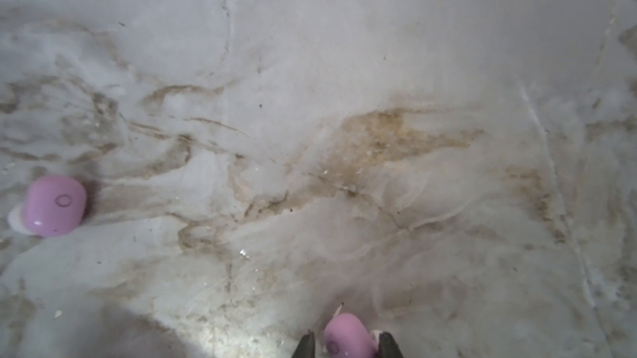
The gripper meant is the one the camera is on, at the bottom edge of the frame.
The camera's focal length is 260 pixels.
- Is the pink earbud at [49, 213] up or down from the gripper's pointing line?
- Up
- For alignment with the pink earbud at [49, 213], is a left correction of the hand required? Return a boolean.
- True
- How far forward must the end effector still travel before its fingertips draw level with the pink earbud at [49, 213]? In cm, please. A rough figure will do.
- About 2 centimeters
